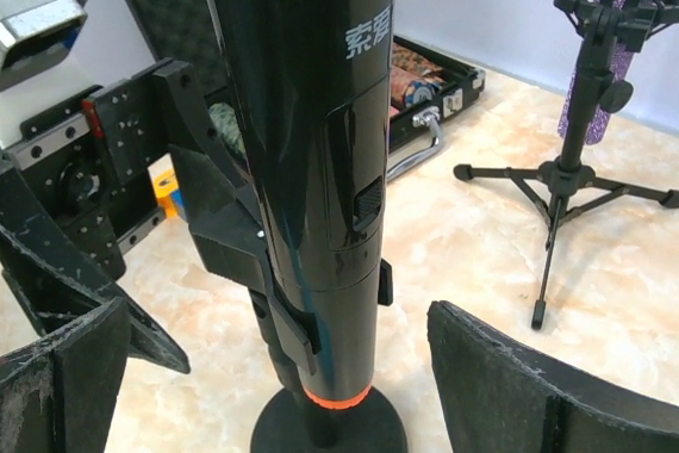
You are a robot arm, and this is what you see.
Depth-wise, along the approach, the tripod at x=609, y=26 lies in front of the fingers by 231 millimeters.
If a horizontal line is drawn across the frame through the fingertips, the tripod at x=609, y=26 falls above it.
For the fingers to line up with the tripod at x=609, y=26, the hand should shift 205 millimeters right.
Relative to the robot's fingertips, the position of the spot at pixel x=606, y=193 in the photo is higher.
